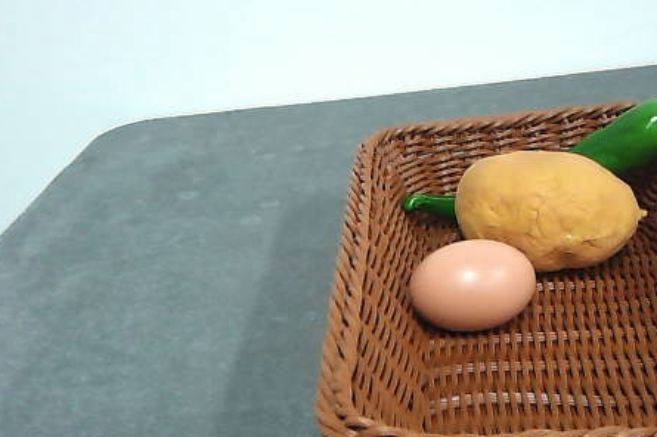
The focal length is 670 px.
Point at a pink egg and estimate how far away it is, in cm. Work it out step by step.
Position in the image: (474, 284)
Opposite edges: (411, 293), (534, 277)
Apparent size = √((534 − 411)² + (293 − 277)²) = 124 px
Real size ≈ 5.8 cm
Distance from the camera = focal length × real size / apparent size = 670 × 5.8 / 124 = 31.3 cm
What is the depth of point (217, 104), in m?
0.702
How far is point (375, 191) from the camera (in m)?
0.368
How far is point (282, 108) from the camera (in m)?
0.713
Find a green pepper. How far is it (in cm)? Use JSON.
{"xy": [651, 129], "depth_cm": 36.6}
